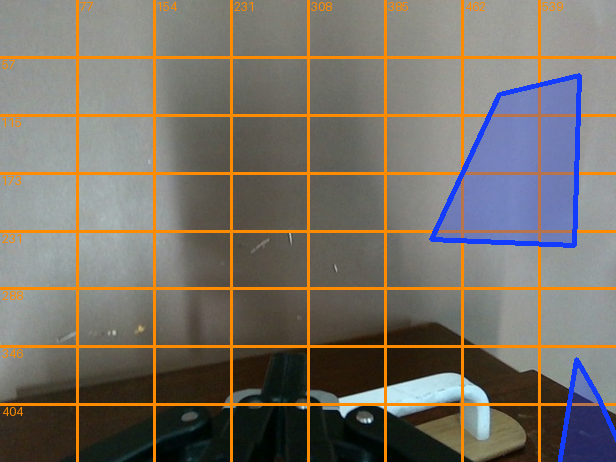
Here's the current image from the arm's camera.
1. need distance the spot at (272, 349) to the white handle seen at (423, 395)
6.2 in.
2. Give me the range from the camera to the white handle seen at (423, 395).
6.6 in.
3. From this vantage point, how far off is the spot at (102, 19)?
9.0 in.
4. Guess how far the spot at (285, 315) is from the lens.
11.8 in.
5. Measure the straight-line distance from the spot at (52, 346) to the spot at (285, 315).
6.4 in.
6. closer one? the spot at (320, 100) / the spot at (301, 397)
The spot at (301, 397).
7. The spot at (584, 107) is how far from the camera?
14.3 in.
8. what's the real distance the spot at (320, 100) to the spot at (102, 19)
5.8 in.
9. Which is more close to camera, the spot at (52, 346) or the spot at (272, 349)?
The spot at (52, 346).
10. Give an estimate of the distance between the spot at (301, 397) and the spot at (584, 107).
15.9 in.
